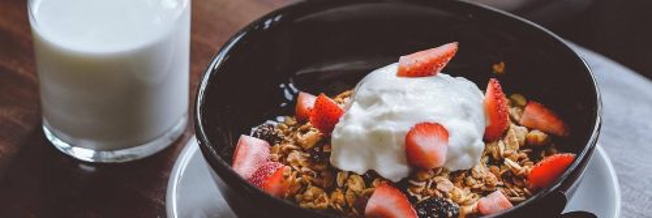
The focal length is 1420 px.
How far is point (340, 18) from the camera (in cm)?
64.8
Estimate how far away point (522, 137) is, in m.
0.60
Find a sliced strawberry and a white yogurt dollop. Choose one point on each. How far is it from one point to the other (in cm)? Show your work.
Sliced strawberry: pixel (496, 111), depth ≈ 59.1 cm
White yogurt dollop: pixel (400, 114), depth ≈ 57.2 cm
Difference across the image ≈ 4.1 cm
Depth difference = 59.1 - 57.2 = 1.9 cm
Straight-line distance = √(difference across the image² + depth difference²) = √(4.1² + 1.9²) = 4.5 cm
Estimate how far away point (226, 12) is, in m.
0.74
